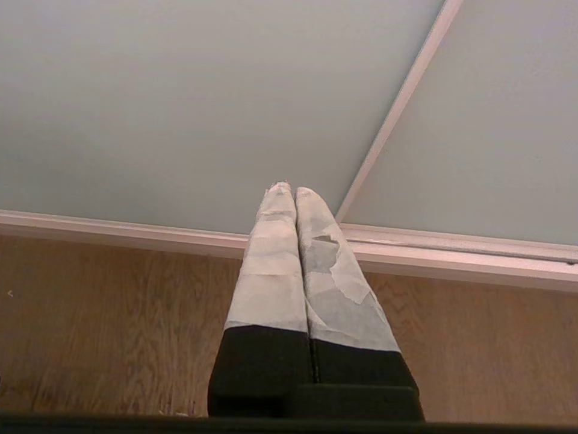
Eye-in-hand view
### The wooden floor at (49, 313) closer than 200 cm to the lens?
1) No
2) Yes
2

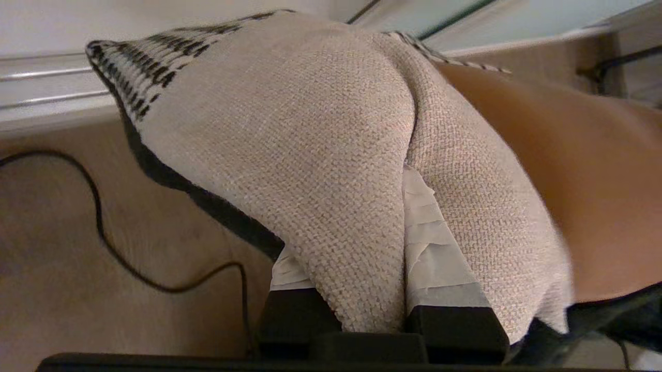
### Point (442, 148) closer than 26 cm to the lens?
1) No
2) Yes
2

